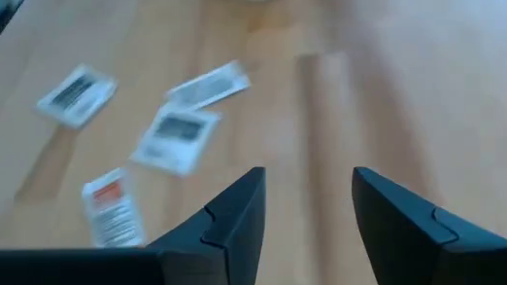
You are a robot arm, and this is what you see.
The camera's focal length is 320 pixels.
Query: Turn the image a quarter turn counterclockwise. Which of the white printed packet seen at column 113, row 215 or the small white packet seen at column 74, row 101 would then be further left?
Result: the small white packet
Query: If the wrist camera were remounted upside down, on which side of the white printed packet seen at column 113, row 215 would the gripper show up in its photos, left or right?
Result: left
